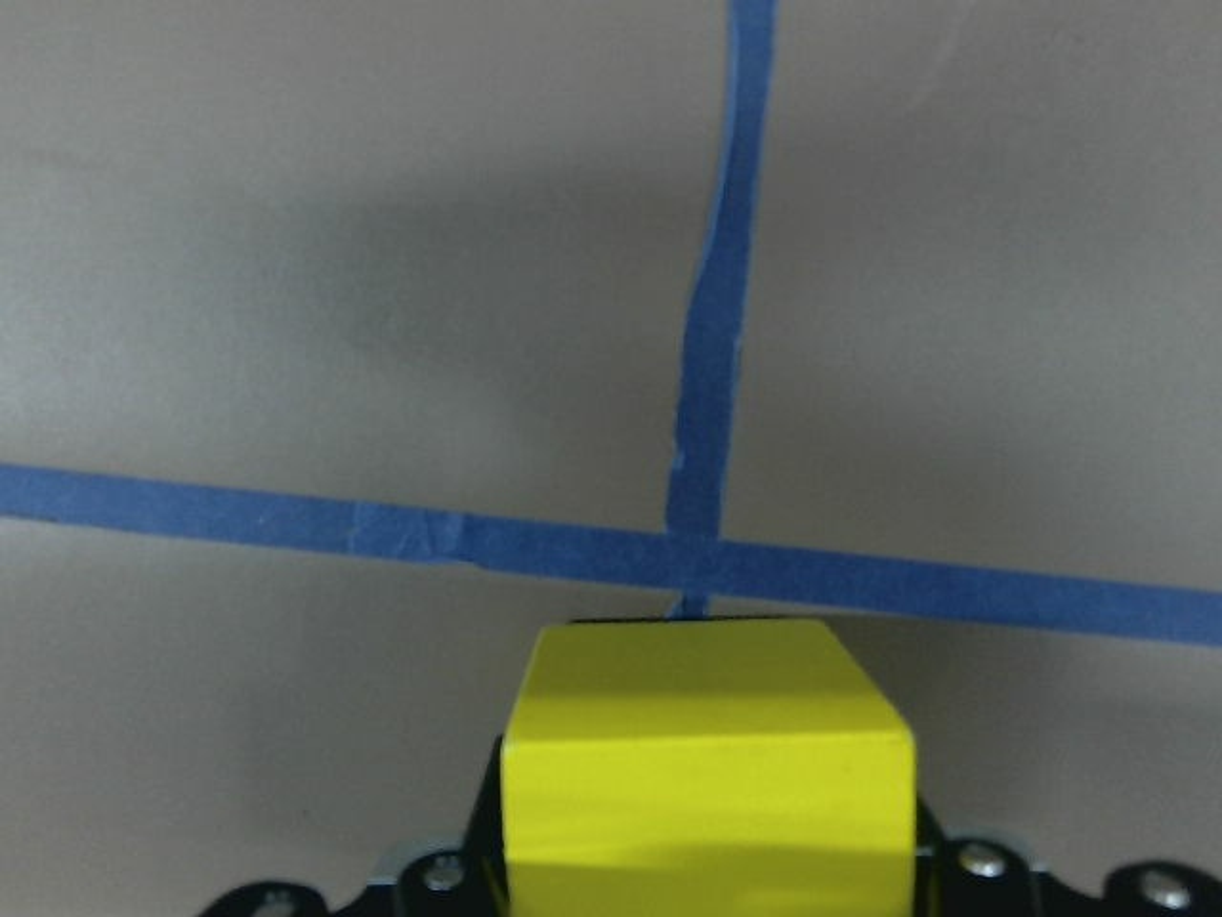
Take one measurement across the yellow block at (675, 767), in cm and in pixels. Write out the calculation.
Physical size ≈ 4.8 cm
Edge pixels: (503, 767), (913, 767)
Size in pixels = 913 − 503 = 410 px
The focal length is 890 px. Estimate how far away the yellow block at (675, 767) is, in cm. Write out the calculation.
Distance = focal length × physical size ÷ size in pixels = 890 × 4.8 ÷ 410 = 10.4 cm
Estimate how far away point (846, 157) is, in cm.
15.2
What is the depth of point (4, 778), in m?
0.17
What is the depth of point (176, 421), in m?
0.16
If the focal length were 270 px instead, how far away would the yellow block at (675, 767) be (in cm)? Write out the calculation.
Distance = focal length × physical size ÷ size in pixels = 270 × 4.8 ÷ 410 = 3.2 cm
